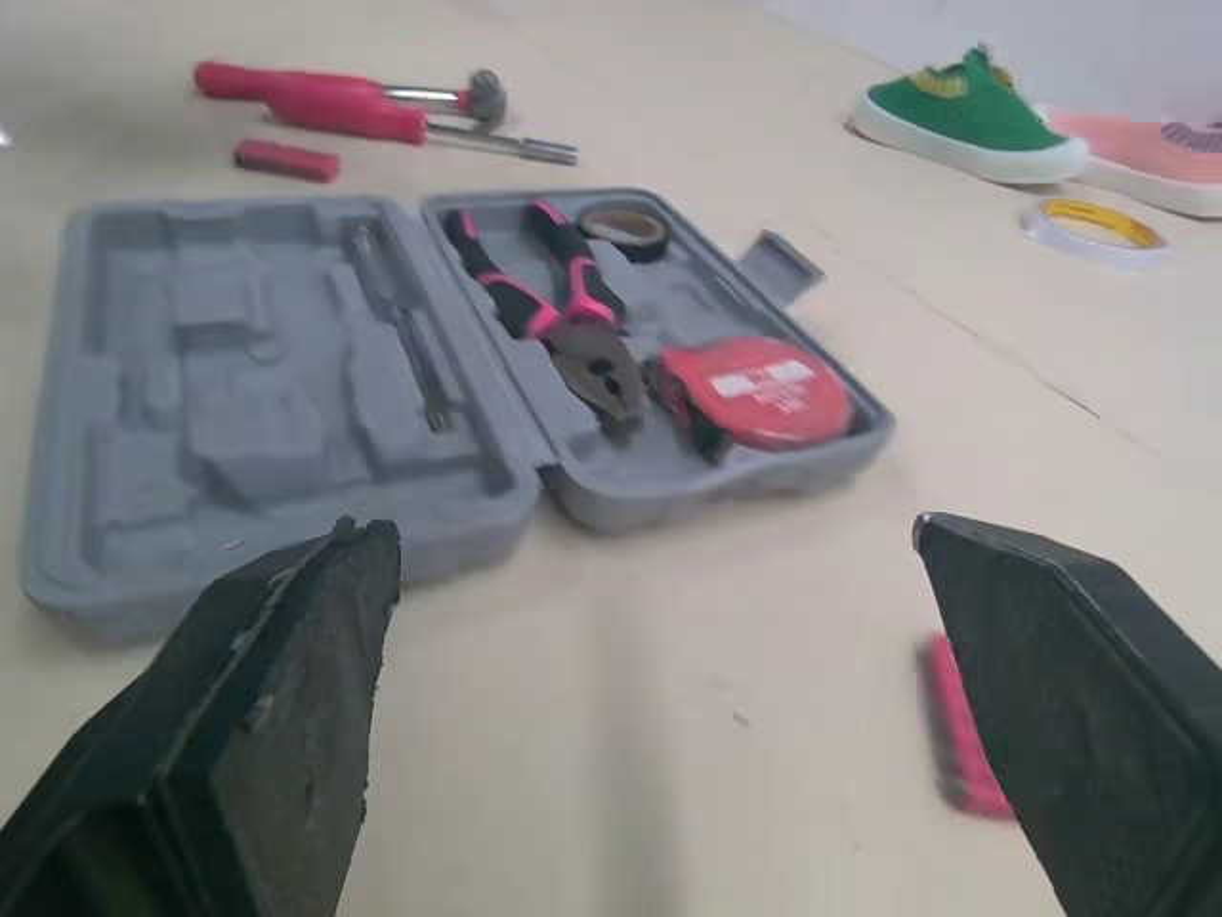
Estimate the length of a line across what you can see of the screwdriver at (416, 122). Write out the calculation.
Real span ≈ 16.8 cm
Endpoints: (264, 97), (575, 149)
Apparent span = √((575 − 264)² + (149 − 97)²) = 315 px
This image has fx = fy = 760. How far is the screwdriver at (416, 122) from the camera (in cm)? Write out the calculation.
Distance from the camera = focal length × real span ÷ apparent span = 760 × 16.8 ÷ 315 = 40.5 cm
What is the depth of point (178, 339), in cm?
24.0
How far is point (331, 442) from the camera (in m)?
0.21
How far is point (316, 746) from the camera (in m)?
0.07
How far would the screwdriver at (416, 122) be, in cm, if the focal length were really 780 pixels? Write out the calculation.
Distance from the camera = focal length × real span ÷ apparent span = 780 × 16.8 ÷ 315 = 41.6 cm
